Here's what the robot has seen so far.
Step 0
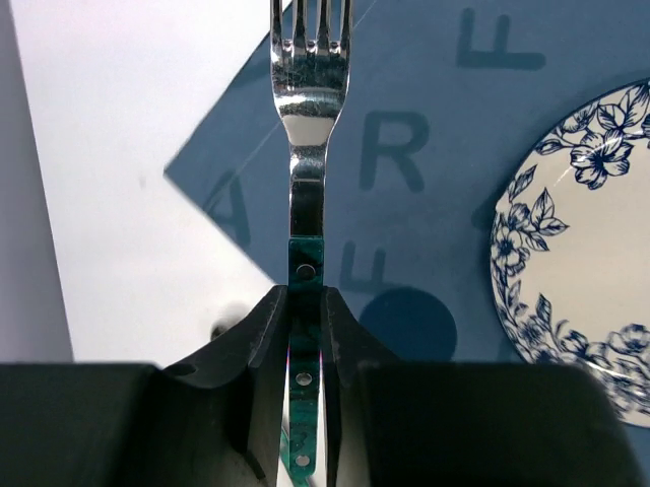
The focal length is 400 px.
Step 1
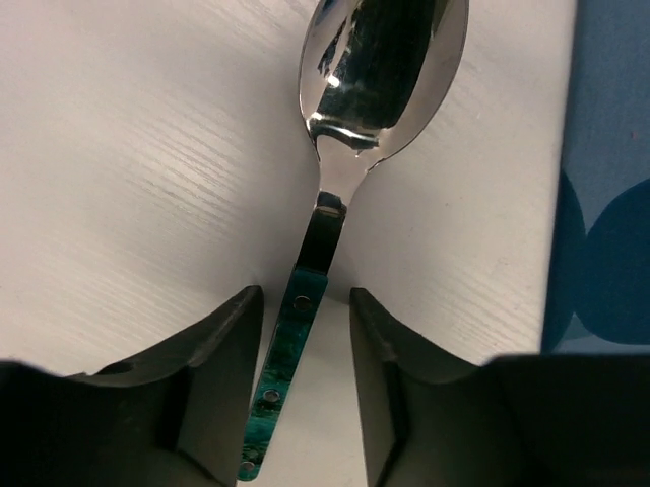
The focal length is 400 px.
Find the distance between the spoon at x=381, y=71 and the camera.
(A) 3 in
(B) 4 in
(B)
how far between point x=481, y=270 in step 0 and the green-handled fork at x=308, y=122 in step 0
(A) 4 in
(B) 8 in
(B)
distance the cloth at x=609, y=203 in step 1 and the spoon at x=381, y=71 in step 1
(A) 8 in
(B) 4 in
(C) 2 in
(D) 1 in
(B)
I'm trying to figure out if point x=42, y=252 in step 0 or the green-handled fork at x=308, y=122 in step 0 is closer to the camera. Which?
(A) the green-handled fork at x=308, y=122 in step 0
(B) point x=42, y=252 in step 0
(A)
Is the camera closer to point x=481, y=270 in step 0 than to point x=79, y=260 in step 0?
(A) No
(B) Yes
(B)
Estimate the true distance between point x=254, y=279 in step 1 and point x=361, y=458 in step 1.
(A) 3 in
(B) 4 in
(B)
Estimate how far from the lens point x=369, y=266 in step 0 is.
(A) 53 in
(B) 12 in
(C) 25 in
(B)
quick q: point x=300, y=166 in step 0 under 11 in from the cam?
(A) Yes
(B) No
(A)
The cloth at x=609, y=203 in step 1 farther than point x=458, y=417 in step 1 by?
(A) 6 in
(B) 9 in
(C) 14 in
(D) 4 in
(D)
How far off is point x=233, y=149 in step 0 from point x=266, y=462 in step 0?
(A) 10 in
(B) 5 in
(A)
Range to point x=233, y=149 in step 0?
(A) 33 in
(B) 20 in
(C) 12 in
(C)
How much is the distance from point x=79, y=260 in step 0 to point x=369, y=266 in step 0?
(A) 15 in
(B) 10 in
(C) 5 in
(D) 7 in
(B)
